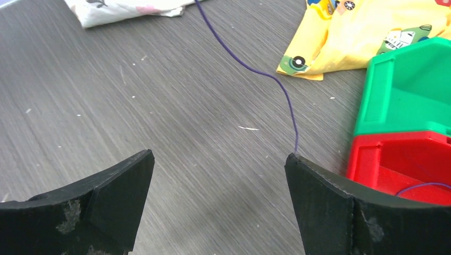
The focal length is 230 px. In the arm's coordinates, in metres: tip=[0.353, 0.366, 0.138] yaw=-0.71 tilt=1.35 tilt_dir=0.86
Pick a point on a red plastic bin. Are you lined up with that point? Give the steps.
Red plastic bin: pixel (398, 160)
Where the gripper would land, going straight down: (217, 196)
Offset right in the image ≈ 0.192 m
Offset up in the image ≈ 0.031 m
Image right, in the arm's axes = (cos(yaw), sin(yaw)) = (cos(-0.71), sin(-0.71)) = (0.758, -0.652)
Image up, in the arm's axes = (-sin(yaw), cos(yaw)) = (0.652, 0.758)
Move = offset right * image right + offset up * image up = 0.192 * (0.758, -0.652) + 0.031 * (0.652, 0.758) = (0.166, -0.102) m
New position = tip + move = (0.353, 0.366) + (0.166, -0.102) = (0.519, 0.264) m
Length of the move = sqrt(0.166^2 + (-0.102)^2) = 0.195 m
Lined up (within 0.02 m)? 0.195 >= 0.02, so no
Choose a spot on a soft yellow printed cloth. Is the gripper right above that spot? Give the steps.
Soft yellow printed cloth: pixel (352, 29)
Where the gripper would land, going straight down: (217, 196)
Offset right in the image ≈ 0.200 m
Offset up in the image ≈ 0.239 m
Image right, in the arm's axes = (cos(yaw), sin(yaw)) = (cos(-0.71), sin(-0.71)) = (0.758, -0.652)
Image up, in the arm's axes = (-sin(yaw), cos(yaw)) = (0.652, 0.758)
Move = offset right * image right + offset up * image up = 0.200 * (0.758, -0.652) + 0.239 * (0.652, 0.758) = (0.307, 0.051) m
New position = tip + move = (0.353, 0.366) + (0.307, 0.051) = (0.660, 0.417) m
Length of the move = sqrt(0.307^2 + 0.051^2) = 0.311 m
Lined up (within 0.02 m)? 0.311 >= 0.02, so no
